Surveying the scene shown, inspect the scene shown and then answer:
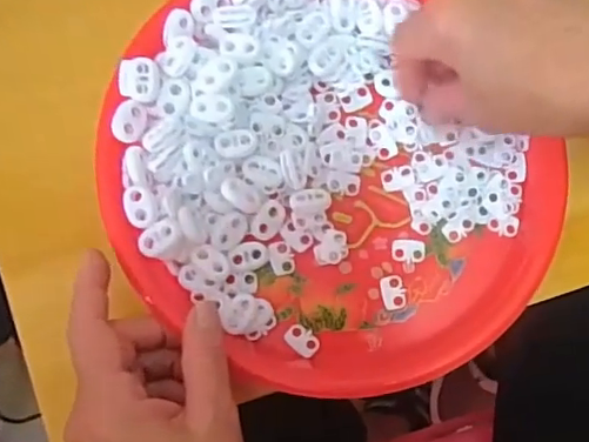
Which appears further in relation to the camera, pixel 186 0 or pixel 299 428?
pixel 299 428

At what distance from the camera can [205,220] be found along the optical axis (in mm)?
358

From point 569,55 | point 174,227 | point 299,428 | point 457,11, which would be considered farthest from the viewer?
point 299,428

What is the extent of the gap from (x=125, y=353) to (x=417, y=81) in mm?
206

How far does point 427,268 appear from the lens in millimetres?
360

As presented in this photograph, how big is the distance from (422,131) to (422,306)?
99mm

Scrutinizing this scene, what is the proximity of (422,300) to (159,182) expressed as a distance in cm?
15.2

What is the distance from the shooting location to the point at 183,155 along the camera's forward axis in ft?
1.153

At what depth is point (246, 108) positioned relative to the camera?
1.199 ft

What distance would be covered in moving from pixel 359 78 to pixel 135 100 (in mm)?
118

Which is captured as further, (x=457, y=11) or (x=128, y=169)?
(x=128, y=169)

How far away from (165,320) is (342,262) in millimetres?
97

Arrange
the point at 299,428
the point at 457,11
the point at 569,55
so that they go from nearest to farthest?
the point at 569,55 → the point at 457,11 → the point at 299,428

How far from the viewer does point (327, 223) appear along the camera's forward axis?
36.5 cm

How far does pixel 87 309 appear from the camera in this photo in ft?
1.029

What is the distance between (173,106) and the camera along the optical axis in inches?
14.24

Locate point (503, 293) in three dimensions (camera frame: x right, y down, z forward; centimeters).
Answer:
(11.5, 3.9, 34.3)

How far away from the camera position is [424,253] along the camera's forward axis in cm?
36.1

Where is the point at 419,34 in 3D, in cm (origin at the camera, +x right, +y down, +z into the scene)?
(5.8, -8.5, 30.6)

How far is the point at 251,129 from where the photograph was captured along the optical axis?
364 mm

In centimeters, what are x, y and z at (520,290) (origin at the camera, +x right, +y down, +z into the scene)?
(12.2, 3.8, 33.8)

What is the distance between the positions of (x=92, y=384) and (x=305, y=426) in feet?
1.419

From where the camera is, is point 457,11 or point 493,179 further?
point 493,179
